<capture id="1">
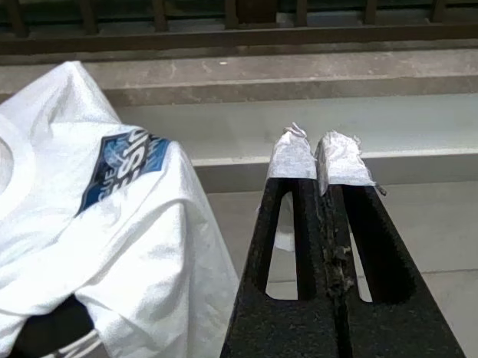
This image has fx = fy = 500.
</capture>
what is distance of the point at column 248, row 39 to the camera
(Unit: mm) around 890mm
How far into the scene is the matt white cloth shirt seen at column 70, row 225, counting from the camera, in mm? around 525mm
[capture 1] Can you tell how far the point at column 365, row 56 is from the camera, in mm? around 893mm
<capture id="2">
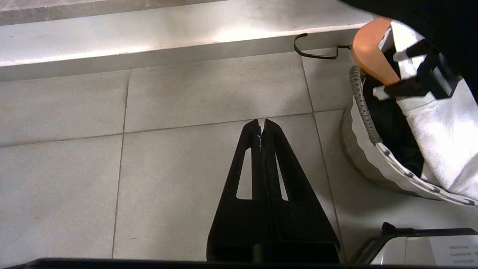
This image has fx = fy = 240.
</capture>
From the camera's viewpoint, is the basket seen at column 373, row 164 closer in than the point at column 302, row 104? yes
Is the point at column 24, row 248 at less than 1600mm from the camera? yes
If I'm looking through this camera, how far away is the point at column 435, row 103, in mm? around 385mm
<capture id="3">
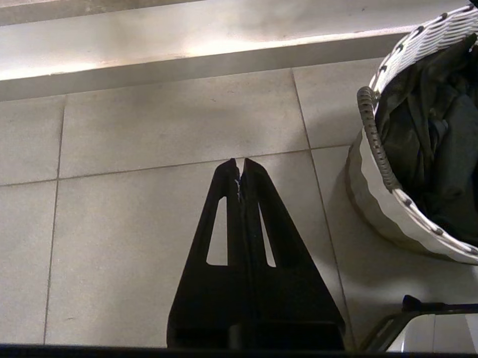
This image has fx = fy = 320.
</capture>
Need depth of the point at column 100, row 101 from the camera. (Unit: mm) around 781mm
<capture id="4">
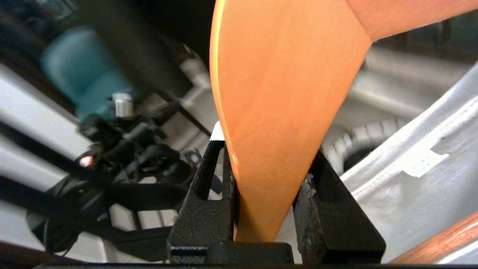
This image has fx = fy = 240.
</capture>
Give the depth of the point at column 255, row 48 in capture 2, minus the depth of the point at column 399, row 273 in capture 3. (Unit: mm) 126mm
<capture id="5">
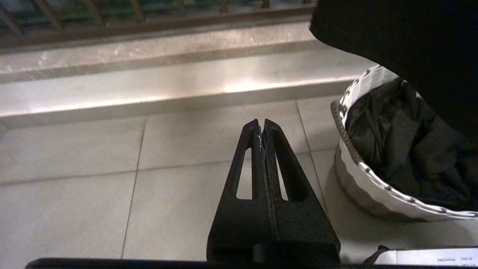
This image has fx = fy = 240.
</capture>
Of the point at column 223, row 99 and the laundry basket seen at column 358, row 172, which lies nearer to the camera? the laundry basket seen at column 358, row 172
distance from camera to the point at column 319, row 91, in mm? around 905mm
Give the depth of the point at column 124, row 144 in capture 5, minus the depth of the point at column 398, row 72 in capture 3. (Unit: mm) 373mm
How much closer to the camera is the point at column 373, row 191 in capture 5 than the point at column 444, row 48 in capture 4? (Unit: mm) 297mm
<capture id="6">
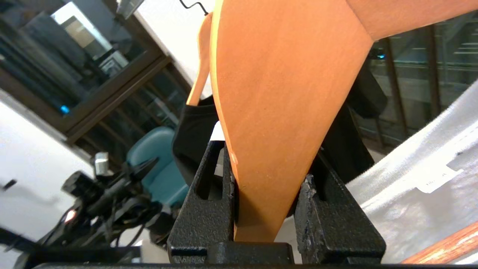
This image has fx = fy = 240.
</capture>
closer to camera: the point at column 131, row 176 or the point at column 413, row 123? the point at column 131, row 176
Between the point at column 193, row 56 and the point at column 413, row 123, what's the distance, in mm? around 1156mm
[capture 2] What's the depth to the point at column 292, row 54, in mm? around 805mm
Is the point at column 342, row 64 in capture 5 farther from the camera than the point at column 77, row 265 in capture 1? yes
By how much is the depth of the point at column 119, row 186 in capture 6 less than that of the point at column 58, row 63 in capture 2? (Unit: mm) 168mm
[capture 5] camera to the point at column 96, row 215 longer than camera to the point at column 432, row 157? yes
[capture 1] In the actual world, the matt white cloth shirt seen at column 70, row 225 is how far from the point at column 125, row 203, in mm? around 72mm
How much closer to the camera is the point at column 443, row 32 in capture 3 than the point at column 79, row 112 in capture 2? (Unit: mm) 284mm
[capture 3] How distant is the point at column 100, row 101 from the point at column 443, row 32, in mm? around 693mm
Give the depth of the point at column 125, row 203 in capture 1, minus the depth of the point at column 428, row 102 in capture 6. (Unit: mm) -273mm
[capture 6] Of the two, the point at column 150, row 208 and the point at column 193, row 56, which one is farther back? the point at column 193, row 56
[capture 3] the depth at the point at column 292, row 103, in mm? around 788mm
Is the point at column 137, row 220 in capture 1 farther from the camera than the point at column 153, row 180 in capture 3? no
